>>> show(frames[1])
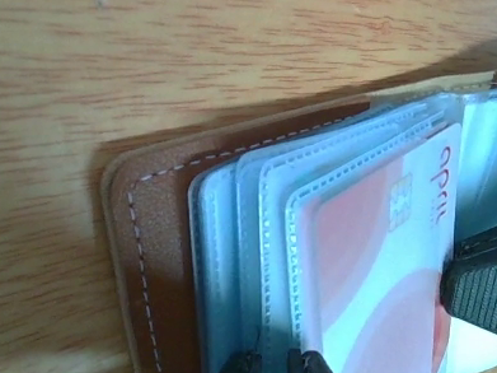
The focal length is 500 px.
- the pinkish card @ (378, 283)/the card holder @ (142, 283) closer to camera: card holder
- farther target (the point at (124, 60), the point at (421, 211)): point at (421, 211)
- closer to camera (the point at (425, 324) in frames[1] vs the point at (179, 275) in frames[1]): point at (179, 275) in frames[1]
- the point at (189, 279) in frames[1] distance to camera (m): 0.08
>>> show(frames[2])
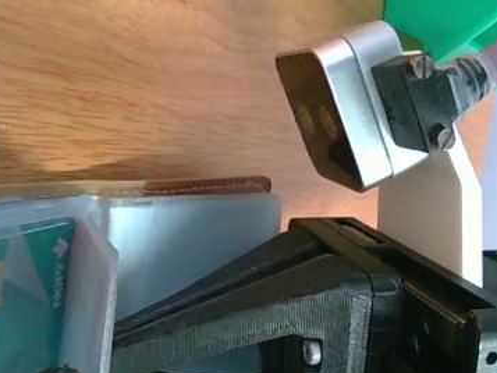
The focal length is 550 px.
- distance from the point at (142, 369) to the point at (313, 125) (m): 0.07
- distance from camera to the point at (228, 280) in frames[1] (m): 0.08
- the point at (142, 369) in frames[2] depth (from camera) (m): 0.13
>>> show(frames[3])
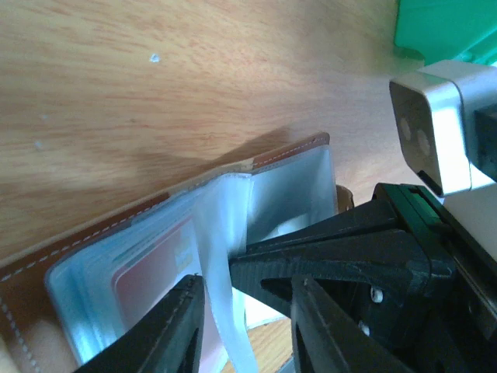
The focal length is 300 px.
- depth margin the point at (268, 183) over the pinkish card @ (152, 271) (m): 0.05
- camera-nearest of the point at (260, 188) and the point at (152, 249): point at (152, 249)
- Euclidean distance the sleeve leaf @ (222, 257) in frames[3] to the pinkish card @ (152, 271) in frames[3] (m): 0.03
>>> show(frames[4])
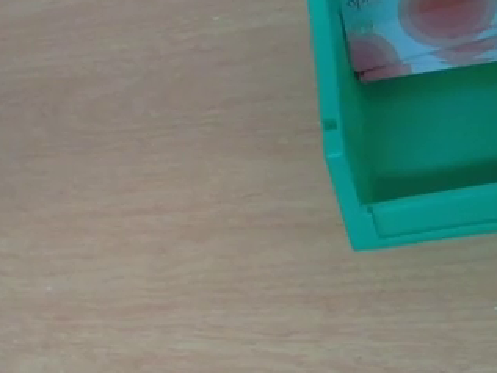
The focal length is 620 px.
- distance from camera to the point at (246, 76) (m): 0.43
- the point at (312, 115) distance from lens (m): 0.41
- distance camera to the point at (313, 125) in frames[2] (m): 0.14
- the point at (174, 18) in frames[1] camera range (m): 0.07
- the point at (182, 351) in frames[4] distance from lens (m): 0.39
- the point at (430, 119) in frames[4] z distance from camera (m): 0.38
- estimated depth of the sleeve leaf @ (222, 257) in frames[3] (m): 0.13
